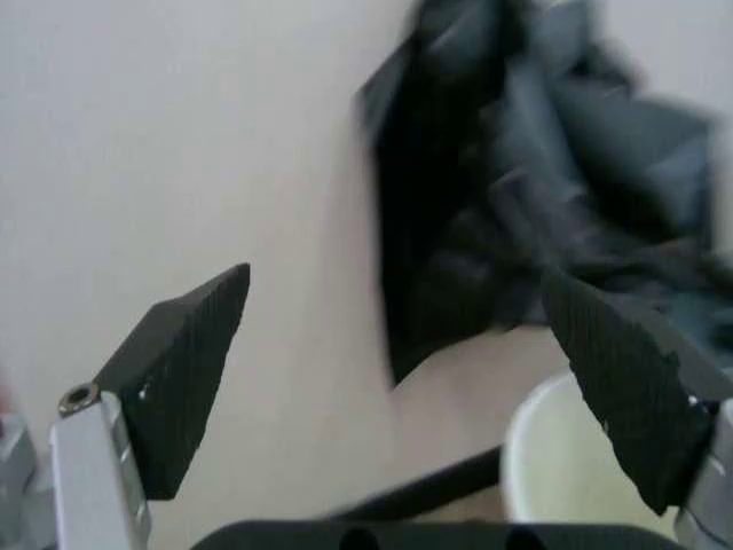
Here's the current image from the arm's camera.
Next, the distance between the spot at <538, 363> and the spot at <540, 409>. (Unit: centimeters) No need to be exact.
About 25 cm, straight-line.

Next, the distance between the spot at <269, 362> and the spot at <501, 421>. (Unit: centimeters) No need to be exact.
About 37 cm, straight-line.

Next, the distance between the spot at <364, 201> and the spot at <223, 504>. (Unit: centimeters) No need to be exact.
About 37 cm, straight-line.

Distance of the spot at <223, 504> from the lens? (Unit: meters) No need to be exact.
Approximately 0.51 m.

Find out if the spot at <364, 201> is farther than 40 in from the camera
No

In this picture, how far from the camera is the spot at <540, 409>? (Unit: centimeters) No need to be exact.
Estimated at 35 cm.

